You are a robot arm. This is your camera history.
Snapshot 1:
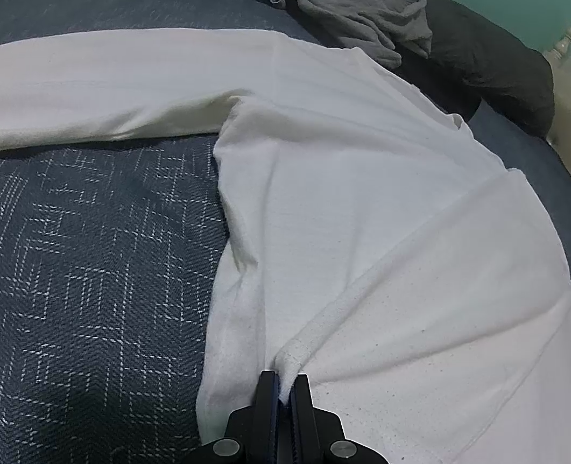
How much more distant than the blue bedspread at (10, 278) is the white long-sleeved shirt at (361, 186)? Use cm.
11.0 centimetres
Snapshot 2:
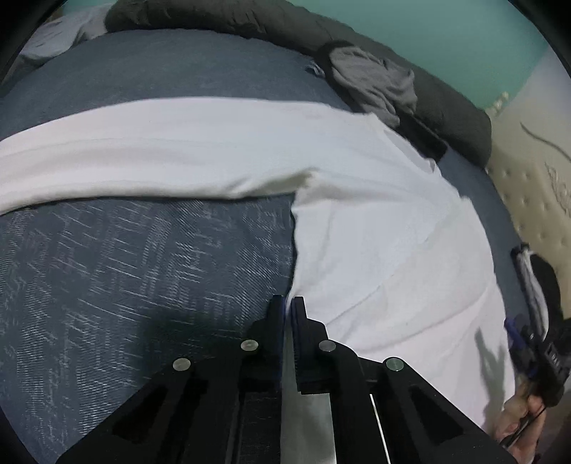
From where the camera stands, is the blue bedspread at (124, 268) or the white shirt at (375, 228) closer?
the blue bedspread
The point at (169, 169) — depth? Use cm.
12.8 centimetres
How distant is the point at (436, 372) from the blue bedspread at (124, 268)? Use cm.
26.7 centimetres
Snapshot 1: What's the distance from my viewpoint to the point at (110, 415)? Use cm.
7.8 centimetres
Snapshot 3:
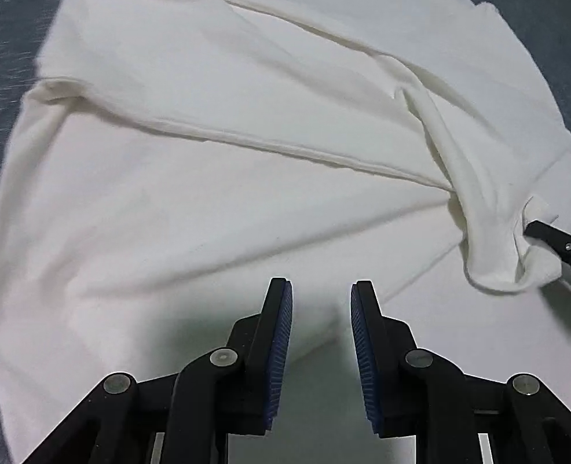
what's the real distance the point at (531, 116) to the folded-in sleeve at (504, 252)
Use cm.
16.4 centimetres
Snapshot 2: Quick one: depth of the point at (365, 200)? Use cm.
20.3 centimetres
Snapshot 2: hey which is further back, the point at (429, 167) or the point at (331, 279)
the point at (429, 167)
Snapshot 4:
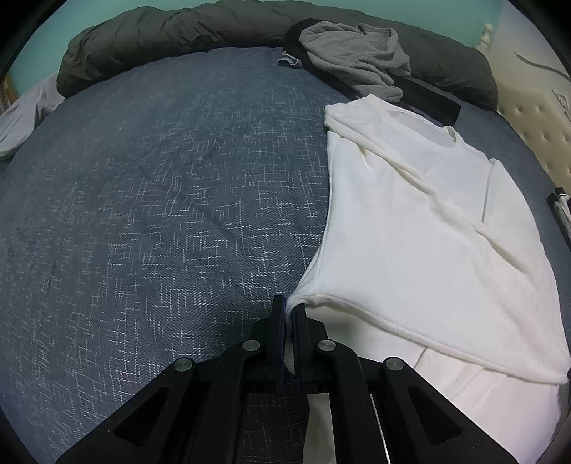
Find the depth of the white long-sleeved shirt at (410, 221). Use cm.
15.3 centimetres
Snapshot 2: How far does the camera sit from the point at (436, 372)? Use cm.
15.0 centimetres
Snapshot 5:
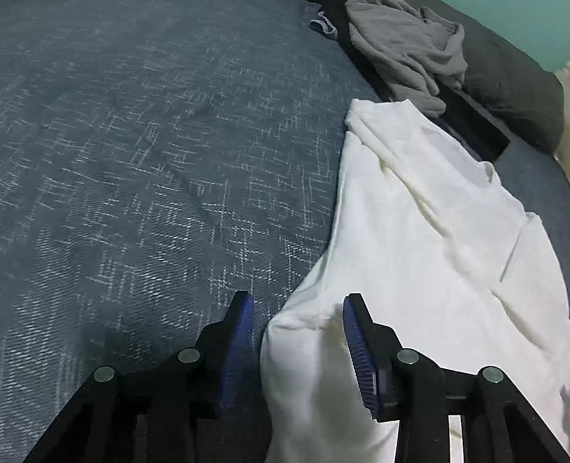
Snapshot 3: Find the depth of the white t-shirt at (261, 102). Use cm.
19.6 centimetres
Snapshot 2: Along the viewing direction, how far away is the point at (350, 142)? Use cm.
25.0 centimetres
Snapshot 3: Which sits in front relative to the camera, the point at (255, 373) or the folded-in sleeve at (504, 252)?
the point at (255, 373)
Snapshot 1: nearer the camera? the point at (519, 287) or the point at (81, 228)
the point at (81, 228)
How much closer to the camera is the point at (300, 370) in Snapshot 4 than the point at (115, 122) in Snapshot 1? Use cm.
6.2 centimetres
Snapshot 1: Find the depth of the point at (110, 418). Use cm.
7.8 centimetres
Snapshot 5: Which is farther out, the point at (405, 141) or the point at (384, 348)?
the point at (405, 141)
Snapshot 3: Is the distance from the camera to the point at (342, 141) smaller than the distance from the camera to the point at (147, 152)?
no
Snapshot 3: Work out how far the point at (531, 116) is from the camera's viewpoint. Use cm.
27.1 centimetres
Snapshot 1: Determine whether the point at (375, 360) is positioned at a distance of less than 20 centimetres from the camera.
yes
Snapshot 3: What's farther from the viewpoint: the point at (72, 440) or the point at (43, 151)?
the point at (43, 151)
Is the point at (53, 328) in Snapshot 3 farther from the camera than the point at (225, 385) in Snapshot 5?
yes
